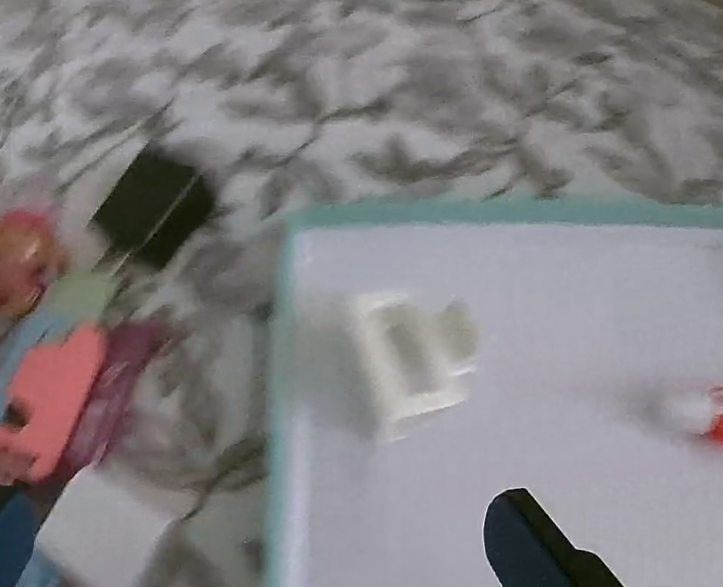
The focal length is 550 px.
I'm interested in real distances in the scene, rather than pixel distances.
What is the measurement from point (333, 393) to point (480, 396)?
0.190 ft

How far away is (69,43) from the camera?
1.151ft

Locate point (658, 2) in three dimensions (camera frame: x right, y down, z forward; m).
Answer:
(0.280, -0.260, 0.387)

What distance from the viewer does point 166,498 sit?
0.620ft

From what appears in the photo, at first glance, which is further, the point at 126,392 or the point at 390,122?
the point at 390,122

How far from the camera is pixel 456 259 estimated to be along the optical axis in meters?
0.24

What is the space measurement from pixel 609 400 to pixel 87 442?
21.2 centimetres

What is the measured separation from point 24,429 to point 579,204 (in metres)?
0.24

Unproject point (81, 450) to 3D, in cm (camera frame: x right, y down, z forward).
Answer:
(-10.8, 6.1, 18.6)

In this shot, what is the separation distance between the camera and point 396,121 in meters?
0.29

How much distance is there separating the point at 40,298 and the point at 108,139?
4.89 inches

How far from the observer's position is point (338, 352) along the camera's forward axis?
21.6 cm

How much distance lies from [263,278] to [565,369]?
136mm

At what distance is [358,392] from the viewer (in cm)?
20.8

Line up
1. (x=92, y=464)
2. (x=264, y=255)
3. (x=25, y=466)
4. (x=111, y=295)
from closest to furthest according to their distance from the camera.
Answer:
(x=25, y=466), (x=92, y=464), (x=111, y=295), (x=264, y=255)

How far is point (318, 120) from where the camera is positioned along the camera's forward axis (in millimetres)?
286

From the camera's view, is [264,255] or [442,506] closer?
[442,506]

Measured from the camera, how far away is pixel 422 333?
0.644ft

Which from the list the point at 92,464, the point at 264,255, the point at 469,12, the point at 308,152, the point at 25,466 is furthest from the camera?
the point at 469,12

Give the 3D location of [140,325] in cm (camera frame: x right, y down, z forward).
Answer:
(-9.3, 1.3, 21.5)

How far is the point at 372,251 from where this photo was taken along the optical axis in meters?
0.24

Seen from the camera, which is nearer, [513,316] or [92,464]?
[92,464]

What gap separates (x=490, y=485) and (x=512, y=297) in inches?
3.18
